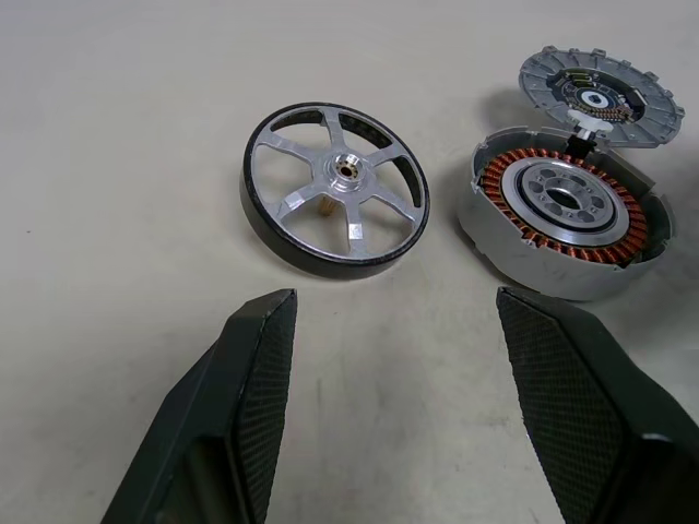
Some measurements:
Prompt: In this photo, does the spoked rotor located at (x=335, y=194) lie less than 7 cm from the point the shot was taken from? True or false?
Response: false

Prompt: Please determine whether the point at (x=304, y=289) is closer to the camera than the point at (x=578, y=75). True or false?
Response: true

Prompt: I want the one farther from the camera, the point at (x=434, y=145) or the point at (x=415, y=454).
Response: the point at (x=434, y=145)

